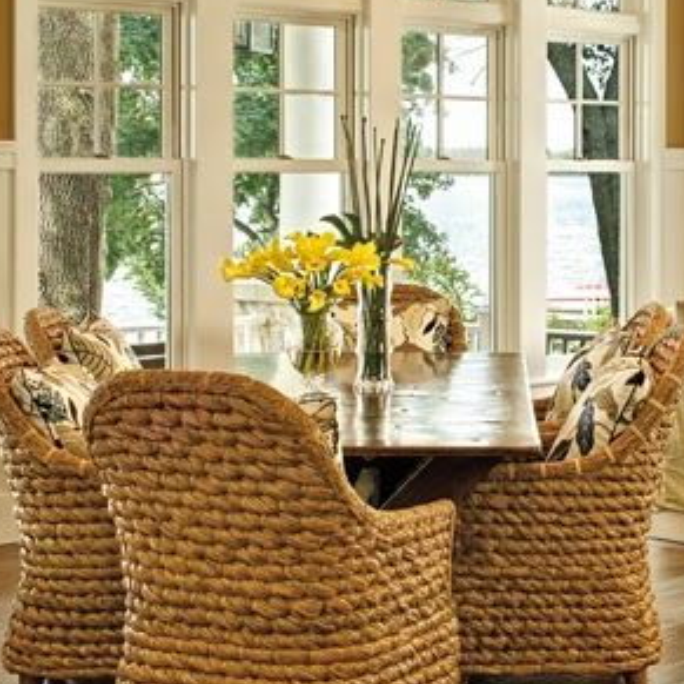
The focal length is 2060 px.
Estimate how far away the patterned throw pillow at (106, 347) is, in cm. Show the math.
Opposite edges: (71, 321), (129, 371)
Real size ≈ 19.7 cm
Size in the image = sqrt((129 - 71)^2 + (371 - 321)^2) = 77 px
Depth = focal length * real size / size in the image = 2060 * 19.7 / 77 = 527.0 cm
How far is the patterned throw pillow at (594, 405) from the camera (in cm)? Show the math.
Opposite edges: (641, 358), (562, 461)
Real size ≈ 30.8 cm
Size in the image = sqrt((641 - 562)^2 + (461 - 358)^2) = 130 px
Depth = focal length * real size / size in the image = 2060 * 30.8 / 130 = 488.1 cm
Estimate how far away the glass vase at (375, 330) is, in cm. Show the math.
Opposite edges: (376, 270), (376, 395)
Real size ≈ 33.1 cm
Size in the image = 395 - 270 = 125 px
Depth = focal length * real size / size in the image = 2060 * 33.1 / 125 = 545.5 cm
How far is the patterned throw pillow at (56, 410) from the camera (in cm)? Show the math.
Opposite edges: (11, 379), (86, 450)
Real size ≈ 24.1 cm
Size in the image = sqrt((86 - 11)^2 + (450 - 379)^2) = 103 px
Depth = focal length * real size / size in the image = 2060 * 24.1 / 103 = 482.0 cm
